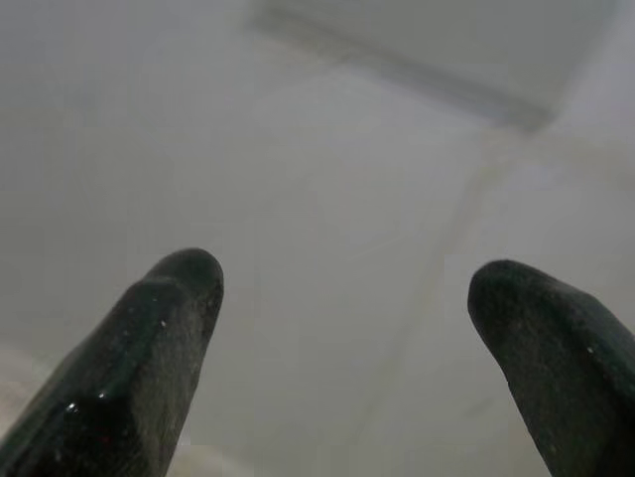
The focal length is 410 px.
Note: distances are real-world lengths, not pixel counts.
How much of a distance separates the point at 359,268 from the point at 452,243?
0.328 feet

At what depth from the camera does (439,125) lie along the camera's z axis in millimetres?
353

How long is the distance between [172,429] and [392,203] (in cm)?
34.3

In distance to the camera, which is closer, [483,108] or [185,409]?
[185,409]

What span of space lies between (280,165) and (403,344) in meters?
0.25

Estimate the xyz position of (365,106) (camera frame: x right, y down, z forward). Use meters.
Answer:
(0.039, -0.114, 0.355)

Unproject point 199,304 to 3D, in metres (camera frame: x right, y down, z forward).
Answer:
(-0.025, 0.014, 0.082)

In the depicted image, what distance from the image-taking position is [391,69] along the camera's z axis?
336mm

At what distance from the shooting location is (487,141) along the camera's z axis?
0.35m

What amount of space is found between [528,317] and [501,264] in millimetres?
18

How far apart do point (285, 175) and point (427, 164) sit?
13.6cm

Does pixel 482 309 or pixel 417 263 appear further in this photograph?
pixel 417 263

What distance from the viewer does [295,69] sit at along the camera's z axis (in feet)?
1.14

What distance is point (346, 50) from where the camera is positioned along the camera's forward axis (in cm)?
33.4

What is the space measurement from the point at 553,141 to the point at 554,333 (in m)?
0.33

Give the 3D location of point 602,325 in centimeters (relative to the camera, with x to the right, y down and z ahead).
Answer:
(4.6, 1.4, 6.5)

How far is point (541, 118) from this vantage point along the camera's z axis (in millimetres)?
337

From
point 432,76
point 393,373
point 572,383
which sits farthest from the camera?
point 393,373

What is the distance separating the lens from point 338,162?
384mm

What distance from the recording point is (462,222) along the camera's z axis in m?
0.39

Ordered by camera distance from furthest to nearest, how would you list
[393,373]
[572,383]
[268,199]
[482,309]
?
[393,373] > [268,199] > [482,309] > [572,383]

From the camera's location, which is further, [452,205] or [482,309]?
[452,205]

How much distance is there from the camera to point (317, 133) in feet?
1.22
